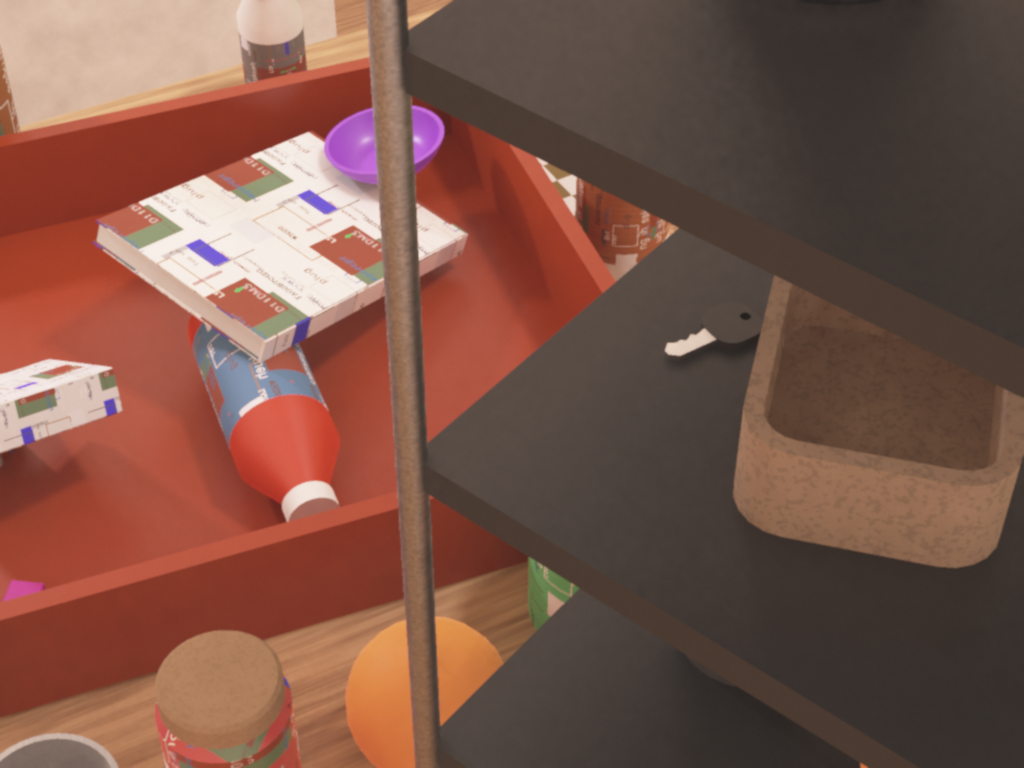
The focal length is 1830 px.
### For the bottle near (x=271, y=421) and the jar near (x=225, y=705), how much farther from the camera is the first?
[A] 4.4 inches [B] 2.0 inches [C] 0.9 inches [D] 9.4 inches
[D] 9.4 inches

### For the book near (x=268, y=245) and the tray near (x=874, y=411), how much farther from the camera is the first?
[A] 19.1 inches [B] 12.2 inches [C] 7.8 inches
[A] 19.1 inches

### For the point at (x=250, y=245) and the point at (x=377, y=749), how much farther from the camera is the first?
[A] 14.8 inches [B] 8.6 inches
[B] 8.6 inches

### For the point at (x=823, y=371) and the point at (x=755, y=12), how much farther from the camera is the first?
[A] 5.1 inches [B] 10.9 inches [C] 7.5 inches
[A] 5.1 inches

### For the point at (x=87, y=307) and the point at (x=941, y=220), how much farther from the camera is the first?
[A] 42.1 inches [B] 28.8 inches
[B] 28.8 inches

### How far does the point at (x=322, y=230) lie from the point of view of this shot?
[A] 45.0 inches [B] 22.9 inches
[A] 45.0 inches

